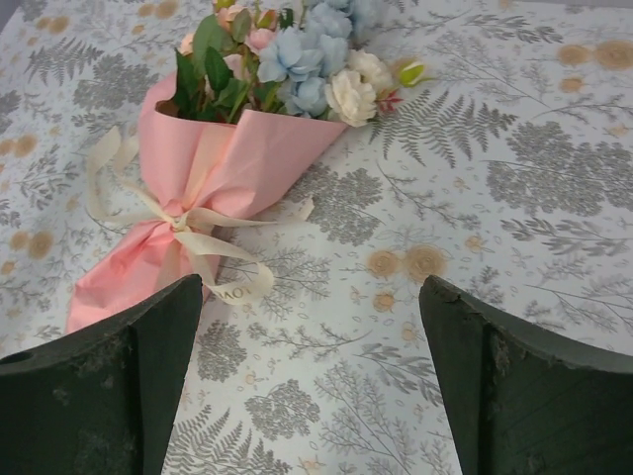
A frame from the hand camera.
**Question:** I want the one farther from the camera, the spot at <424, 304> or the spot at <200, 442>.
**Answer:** the spot at <200, 442>

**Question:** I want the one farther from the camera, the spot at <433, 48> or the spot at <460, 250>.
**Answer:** the spot at <433, 48>

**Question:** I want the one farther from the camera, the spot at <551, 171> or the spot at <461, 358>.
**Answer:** the spot at <551, 171>

